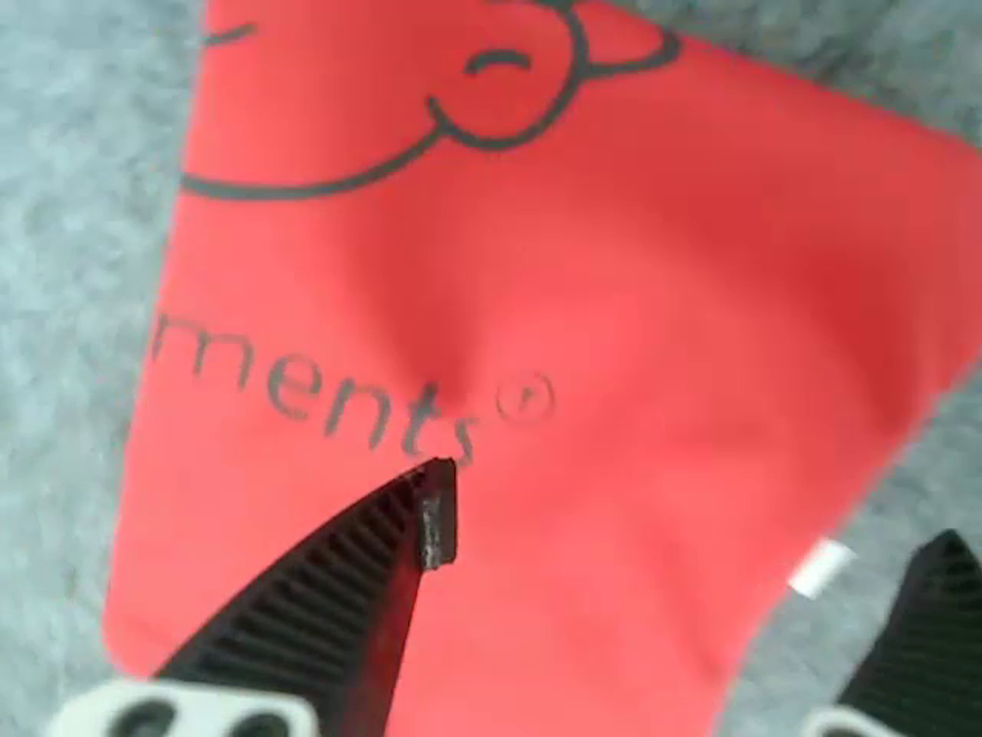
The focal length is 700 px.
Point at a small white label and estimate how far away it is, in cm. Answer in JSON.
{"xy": [821, 570], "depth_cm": 20.1}
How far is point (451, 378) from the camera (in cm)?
17.9
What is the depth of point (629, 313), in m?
0.166
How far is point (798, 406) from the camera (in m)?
0.172
